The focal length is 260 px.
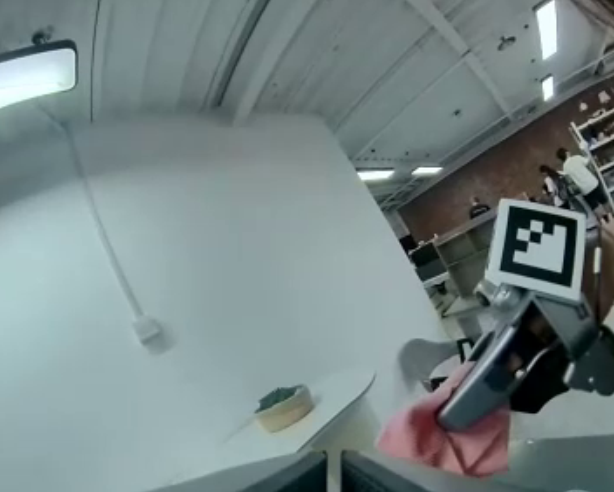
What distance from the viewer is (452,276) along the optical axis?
2278 mm

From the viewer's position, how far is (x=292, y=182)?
1.889 meters

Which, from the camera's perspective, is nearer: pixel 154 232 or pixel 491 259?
pixel 491 259

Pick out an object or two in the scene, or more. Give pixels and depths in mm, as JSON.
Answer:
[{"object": "cloth", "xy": [443, 438], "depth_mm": 157}]

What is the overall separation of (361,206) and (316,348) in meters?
1.295

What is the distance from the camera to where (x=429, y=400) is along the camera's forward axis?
0.584ft

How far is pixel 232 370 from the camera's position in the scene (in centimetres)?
107.8

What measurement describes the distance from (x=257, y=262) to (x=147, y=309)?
60.2 cm

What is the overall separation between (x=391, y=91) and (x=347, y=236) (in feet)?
6.110

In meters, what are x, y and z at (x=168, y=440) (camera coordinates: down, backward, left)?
(0.732, -0.796, 0.580)

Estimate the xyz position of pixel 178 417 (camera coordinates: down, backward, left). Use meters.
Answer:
(0.666, -0.866, 0.546)

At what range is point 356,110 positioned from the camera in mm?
2780

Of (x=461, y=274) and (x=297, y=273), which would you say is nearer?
(x=297, y=273)

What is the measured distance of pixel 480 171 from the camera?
4.732 metres

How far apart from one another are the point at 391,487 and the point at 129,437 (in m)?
1.177

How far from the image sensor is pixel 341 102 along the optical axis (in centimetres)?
256.0

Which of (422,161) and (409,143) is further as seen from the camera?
(422,161)

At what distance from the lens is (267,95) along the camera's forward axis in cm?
207.5
